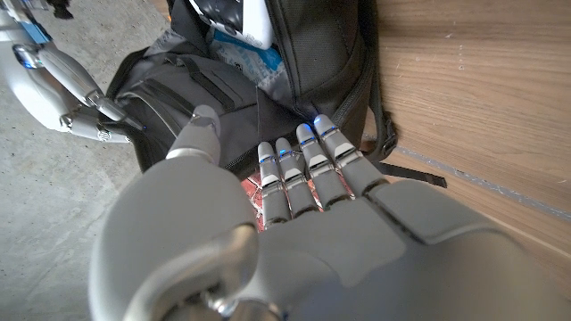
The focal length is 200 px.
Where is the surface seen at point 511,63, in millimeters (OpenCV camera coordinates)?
(215, -87, 185)

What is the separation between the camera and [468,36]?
19.1cm

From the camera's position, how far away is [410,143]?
0.367 meters

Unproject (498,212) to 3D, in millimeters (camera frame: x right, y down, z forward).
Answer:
(383, 76, 349)

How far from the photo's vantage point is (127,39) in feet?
2.573

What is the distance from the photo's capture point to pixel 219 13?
265mm

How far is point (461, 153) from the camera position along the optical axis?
0.306 meters

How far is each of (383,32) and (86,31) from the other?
0.994 meters

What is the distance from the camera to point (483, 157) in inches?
11.19

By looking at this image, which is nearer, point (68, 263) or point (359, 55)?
point (359, 55)

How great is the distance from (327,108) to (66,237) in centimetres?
134.0

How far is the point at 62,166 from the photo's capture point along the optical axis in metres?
0.826

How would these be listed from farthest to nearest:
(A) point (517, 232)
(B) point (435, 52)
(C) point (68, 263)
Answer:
1. (C) point (68, 263)
2. (A) point (517, 232)
3. (B) point (435, 52)

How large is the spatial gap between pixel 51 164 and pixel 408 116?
1231 mm

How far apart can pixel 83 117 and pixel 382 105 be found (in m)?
0.469

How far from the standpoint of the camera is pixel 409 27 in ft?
0.723

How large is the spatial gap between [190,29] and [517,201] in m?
0.601

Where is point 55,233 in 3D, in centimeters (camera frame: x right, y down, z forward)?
(-103.1, 28.5, 91.2)

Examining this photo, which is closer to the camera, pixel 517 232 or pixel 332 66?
pixel 332 66

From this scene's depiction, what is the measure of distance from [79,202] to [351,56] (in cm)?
125.7

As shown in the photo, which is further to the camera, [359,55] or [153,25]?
[153,25]

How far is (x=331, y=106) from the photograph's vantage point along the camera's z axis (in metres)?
0.231

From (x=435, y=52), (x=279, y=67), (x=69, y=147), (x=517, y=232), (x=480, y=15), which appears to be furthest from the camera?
(x=69, y=147)
